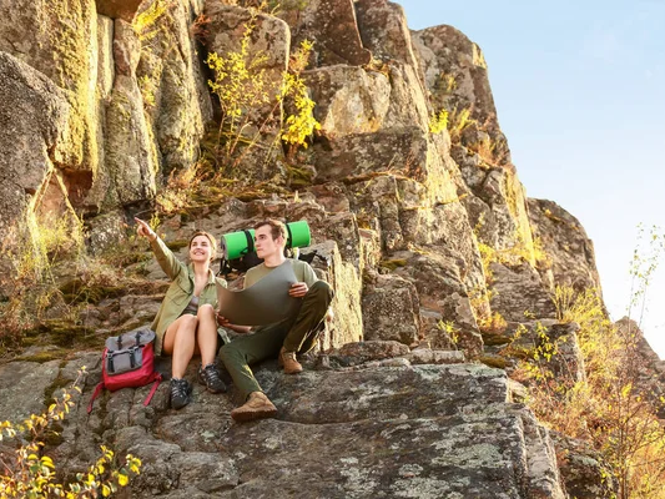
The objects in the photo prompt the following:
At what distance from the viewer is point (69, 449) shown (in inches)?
230

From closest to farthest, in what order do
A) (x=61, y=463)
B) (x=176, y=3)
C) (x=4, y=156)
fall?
(x=61, y=463)
(x=4, y=156)
(x=176, y=3)

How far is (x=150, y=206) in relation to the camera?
11752 millimetres

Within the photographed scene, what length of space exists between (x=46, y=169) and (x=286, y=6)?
429 inches

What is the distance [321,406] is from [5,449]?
7.77 ft

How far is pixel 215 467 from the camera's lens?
5234 mm

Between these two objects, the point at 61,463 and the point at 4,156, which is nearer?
the point at 61,463

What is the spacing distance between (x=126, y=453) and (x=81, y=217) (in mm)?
5628

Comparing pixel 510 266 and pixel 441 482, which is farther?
pixel 510 266

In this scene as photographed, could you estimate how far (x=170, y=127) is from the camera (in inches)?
518

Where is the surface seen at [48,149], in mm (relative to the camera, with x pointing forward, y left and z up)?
(9414, 3451, 1219)

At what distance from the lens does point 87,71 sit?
10.8 metres

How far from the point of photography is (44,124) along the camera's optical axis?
30.4ft

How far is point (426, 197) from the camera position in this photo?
1454 cm

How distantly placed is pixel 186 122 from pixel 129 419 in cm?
838

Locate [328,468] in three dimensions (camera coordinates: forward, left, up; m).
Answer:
(5.11, 0.02, -1.45)

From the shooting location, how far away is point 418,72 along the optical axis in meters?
21.7

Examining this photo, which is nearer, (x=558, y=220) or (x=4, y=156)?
(x=4, y=156)

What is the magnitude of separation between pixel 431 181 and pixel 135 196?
6001mm

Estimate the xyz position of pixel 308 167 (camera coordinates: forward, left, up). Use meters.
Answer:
(14.72, 0.45, 1.55)

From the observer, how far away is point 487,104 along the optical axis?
23.6m

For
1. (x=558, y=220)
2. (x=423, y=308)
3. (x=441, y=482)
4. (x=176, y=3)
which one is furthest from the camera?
(x=558, y=220)

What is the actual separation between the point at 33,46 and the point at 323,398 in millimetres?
6803
